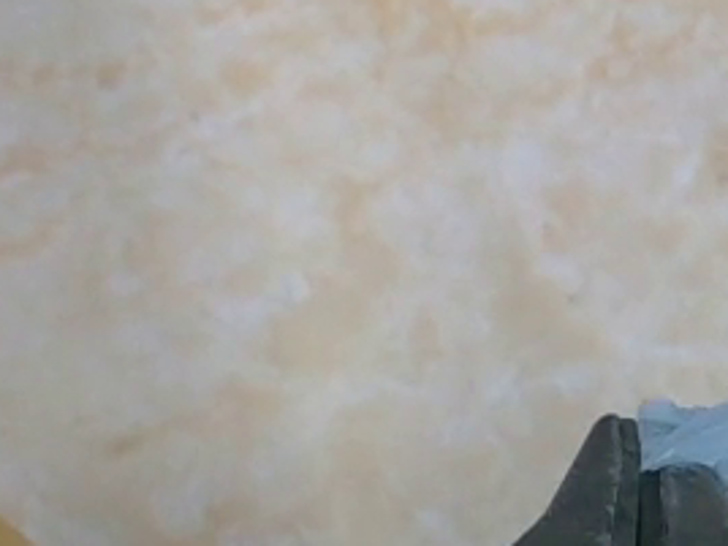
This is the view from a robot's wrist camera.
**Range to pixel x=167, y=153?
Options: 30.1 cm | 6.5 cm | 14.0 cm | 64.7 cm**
64.7 cm

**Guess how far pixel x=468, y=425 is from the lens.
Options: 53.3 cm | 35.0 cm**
53.3 cm

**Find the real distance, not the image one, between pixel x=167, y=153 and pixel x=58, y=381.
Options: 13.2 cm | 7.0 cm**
13.2 cm

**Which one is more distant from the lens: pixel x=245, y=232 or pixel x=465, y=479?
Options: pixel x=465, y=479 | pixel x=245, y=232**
pixel x=245, y=232

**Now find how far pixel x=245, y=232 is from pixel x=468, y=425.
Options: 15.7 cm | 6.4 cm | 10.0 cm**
15.7 cm

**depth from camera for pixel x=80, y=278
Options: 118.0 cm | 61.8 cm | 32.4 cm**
61.8 cm

